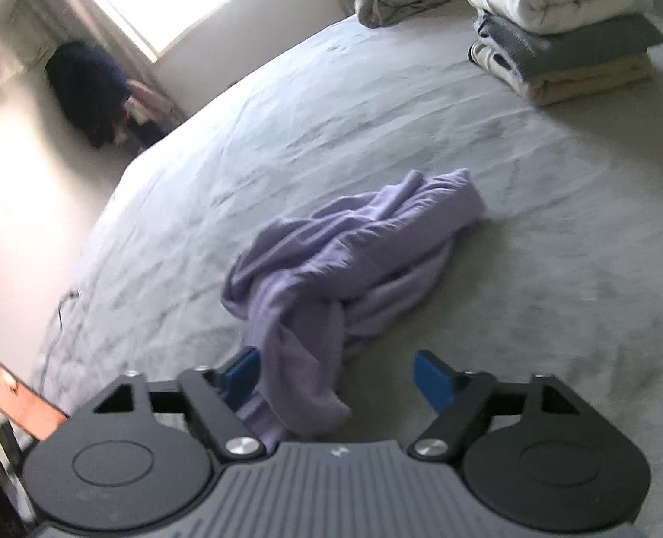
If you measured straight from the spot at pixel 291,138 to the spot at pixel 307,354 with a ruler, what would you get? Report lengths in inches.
15.2 inches
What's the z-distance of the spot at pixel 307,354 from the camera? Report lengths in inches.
6.7 inches
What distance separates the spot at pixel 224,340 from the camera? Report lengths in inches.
11.0 inches
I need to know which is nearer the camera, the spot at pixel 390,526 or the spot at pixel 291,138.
the spot at pixel 390,526
